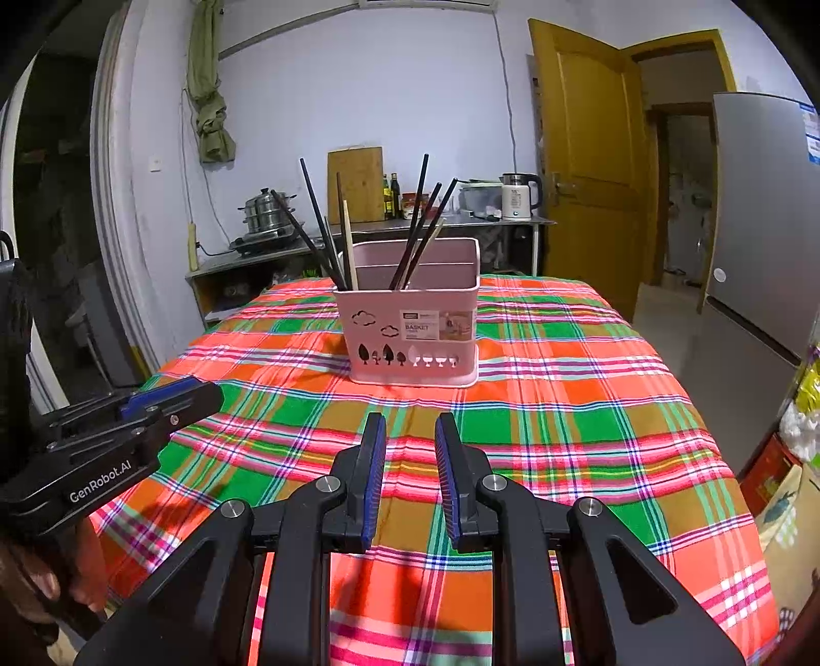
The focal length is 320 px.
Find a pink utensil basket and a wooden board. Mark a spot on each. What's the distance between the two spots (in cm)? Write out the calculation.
Pink utensil basket: pixel (414, 336), depth ≈ 32.0 cm
Wooden board: pixel (360, 165), depth ≈ 154.8 cm
Offset in the image plane ≈ 102.3 cm
Depth offset = 154.8 - 32.0 = 122.8 cm
Straight-line distance = sqrt(offset in the image plane^2 + depth offset^2) = sqrt(102.3^2 + 122.8^2) = 159.8 cm
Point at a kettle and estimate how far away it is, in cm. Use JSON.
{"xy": [516, 195], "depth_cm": 131.9}
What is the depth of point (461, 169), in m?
1.639
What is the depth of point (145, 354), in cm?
110.0
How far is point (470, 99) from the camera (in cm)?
143.1
